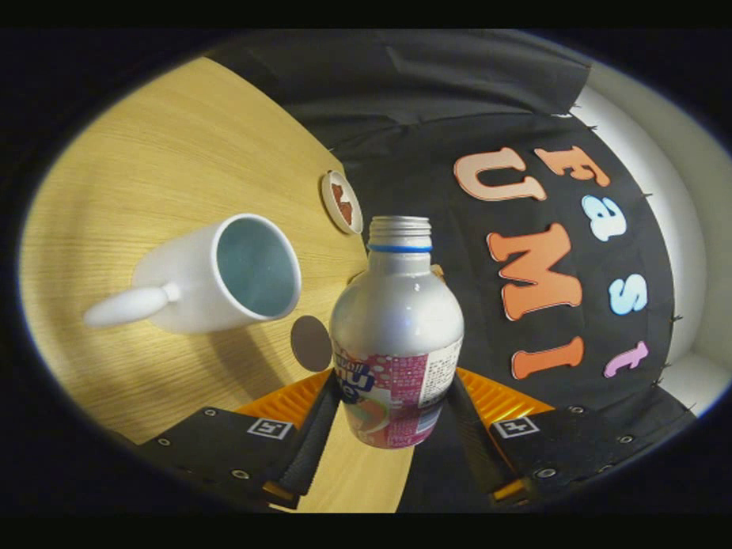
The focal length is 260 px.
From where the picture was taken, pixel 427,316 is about 4 in away.
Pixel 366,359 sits 4 in from the camera.
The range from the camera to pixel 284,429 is 3 in.
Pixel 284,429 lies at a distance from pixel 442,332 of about 3 in.
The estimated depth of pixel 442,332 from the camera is 4 in.
